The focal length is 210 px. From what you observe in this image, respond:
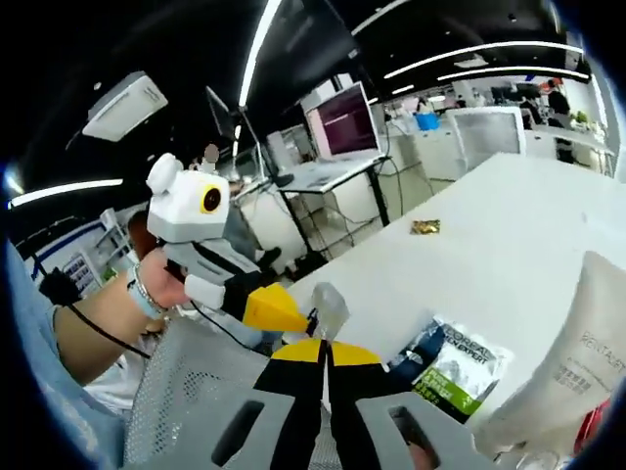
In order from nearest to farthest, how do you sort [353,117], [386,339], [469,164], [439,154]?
[386,339] < [353,117] < [469,164] < [439,154]

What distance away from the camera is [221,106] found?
39.98 inches

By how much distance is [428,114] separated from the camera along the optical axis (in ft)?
7.074

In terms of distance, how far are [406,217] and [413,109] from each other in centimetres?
480.3

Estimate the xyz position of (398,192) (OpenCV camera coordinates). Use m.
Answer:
(1.012, -0.737, 2.706)

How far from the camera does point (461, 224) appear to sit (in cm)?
36.2

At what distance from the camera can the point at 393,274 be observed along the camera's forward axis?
1.063ft

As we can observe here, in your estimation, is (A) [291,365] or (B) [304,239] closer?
(A) [291,365]

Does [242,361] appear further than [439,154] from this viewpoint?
No

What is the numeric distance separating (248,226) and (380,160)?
1.354 metres

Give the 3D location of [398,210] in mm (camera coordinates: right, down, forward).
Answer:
(837, -405, 2268)

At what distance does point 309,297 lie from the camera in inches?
13.96

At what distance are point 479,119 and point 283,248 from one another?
1.723 m

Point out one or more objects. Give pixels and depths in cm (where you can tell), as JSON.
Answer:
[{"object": "white pouch", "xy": [587, 338]}, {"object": "table", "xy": [509, 225]}, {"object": "small snack packet", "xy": [424, 226], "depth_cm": 40.4}, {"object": "clear wrapper", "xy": [329, 302]}, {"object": "sachet", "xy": [460, 367], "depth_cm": 15.1}]

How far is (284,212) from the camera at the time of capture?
5.494 feet

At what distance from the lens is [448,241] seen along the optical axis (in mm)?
336

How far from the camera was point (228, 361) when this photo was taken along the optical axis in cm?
16.6

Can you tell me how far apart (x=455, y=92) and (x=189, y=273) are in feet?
18.700
